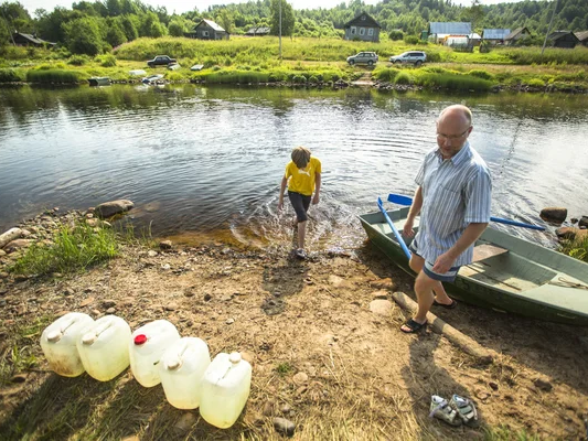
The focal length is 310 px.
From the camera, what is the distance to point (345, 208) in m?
8.89

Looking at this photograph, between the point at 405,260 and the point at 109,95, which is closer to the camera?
the point at 405,260

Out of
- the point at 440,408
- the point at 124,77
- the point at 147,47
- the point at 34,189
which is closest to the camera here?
the point at 440,408

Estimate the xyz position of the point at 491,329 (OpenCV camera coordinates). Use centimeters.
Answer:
(277, 152, 426)

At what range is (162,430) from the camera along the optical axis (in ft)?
9.23

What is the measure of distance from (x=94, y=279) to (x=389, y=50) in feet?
202

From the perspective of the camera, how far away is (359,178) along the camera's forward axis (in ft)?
36.1

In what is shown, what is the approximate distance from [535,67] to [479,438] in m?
53.0

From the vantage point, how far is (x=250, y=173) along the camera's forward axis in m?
11.6

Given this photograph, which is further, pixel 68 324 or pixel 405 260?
pixel 405 260

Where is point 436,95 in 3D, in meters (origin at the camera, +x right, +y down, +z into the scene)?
(13.65, -11.98, 29.30)

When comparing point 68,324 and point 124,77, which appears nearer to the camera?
point 68,324

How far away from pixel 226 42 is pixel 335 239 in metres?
65.8

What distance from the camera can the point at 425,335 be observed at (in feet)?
13.1

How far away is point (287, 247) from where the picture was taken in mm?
6909

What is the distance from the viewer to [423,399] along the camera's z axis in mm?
3110

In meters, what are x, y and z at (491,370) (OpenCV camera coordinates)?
(2.23, 1.70, 3.44)

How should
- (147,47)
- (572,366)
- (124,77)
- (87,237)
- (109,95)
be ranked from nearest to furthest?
(572,366) → (87,237) → (109,95) → (124,77) → (147,47)

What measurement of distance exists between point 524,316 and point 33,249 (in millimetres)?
8022

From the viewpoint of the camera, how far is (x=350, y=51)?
52.6 m

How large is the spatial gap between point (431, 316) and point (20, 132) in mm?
21948

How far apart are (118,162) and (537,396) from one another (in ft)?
46.7

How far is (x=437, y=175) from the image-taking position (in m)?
3.17
